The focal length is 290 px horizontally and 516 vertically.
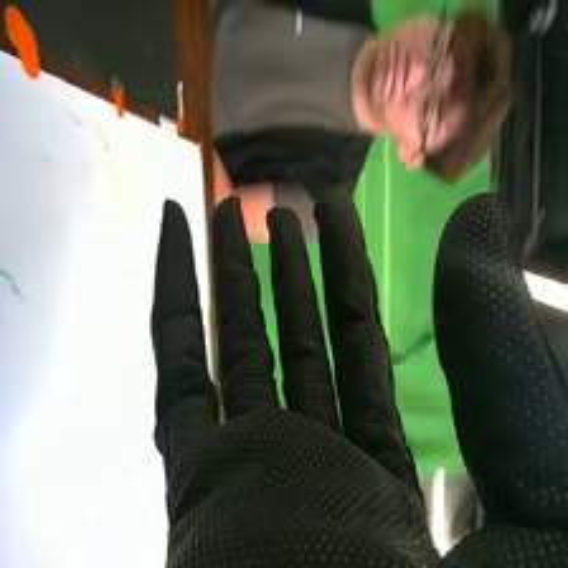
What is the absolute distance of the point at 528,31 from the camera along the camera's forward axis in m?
2.06

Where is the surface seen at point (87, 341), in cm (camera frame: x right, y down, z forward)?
(-14.8, 2.5, 21.1)

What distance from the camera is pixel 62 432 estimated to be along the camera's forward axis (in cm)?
18.8

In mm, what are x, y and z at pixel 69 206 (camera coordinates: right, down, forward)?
(-151, -30, 198)

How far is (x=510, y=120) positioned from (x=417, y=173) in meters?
1.57

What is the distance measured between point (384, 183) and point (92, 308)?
1.35 meters

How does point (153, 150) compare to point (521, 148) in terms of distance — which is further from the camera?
point (521, 148)

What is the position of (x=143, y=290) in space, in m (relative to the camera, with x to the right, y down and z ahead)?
(-0.141, 0.005, 0.281)

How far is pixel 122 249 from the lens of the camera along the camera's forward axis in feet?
0.83

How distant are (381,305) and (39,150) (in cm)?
139.5

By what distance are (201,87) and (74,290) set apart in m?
0.30

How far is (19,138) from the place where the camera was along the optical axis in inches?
6.50

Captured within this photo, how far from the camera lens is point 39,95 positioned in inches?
6.99

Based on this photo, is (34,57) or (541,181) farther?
(541,181)

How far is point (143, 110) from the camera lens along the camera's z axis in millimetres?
288

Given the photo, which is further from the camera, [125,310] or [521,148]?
[521,148]

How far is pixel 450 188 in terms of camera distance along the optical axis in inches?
53.34

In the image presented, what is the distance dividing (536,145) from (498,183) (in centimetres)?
40.5

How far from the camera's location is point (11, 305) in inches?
6.23

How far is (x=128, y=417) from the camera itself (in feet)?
0.83

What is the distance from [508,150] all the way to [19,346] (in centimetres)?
301.7

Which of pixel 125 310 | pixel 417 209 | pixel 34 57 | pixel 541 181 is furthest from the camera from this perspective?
pixel 541 181

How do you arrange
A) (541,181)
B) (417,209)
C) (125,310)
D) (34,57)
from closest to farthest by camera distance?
(34,57) < (125,310) < (417,209) < (541,181)
